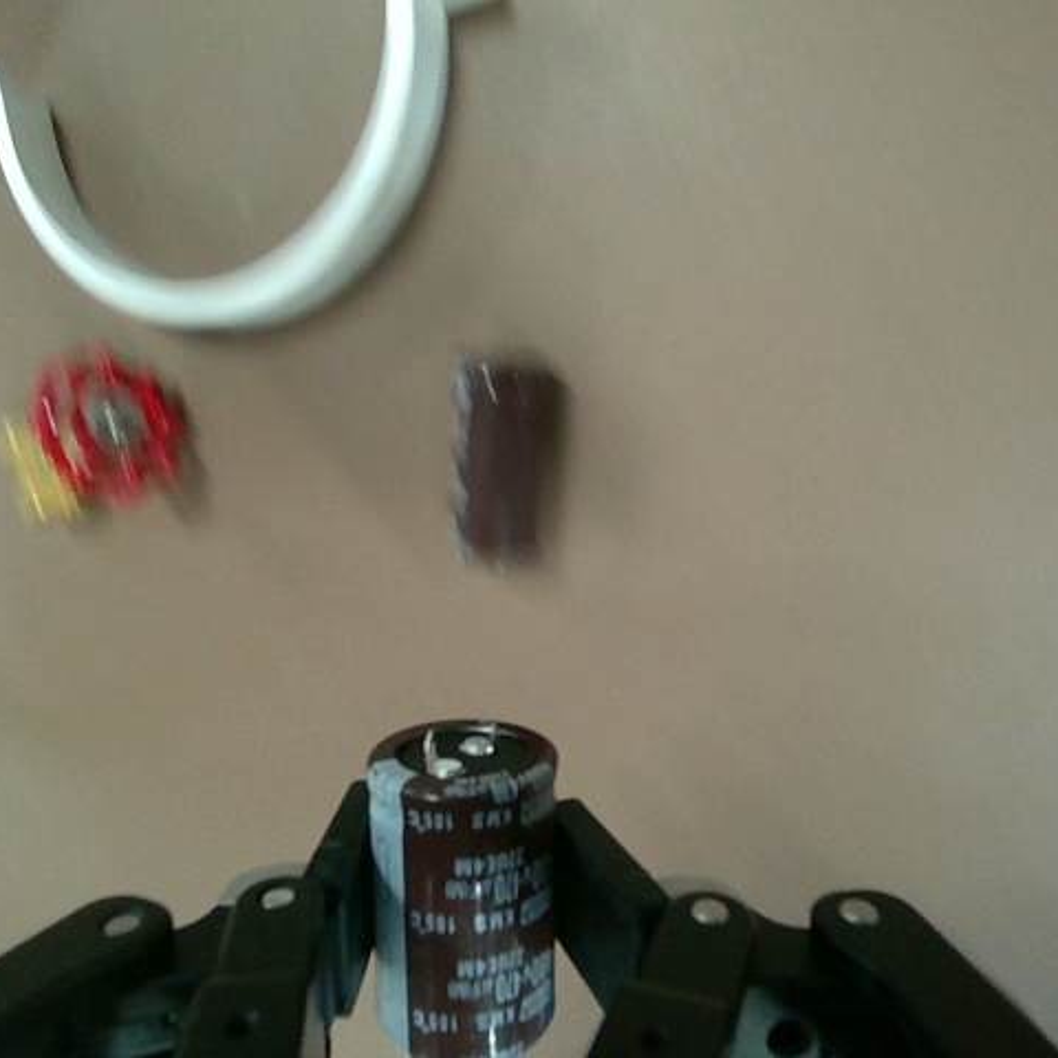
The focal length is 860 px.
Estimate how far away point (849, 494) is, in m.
0.26
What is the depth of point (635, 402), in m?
0.27
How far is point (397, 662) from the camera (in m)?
0.31
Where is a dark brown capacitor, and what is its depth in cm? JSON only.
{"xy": [505, 397], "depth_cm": 26.0}
